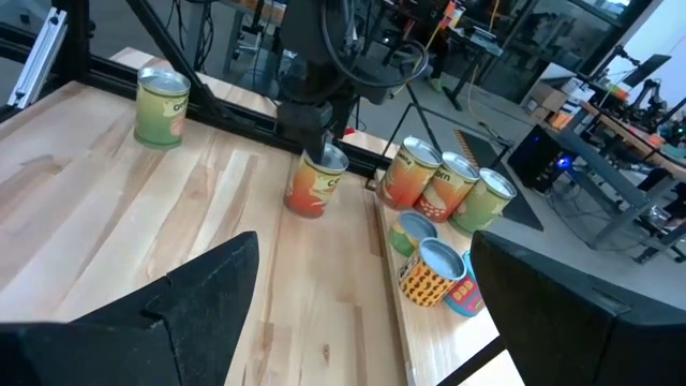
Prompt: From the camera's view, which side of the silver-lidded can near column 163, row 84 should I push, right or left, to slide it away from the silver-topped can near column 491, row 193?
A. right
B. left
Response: A. right

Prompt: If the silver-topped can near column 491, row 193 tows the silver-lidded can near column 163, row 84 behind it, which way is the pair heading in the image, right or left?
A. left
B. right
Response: B. right

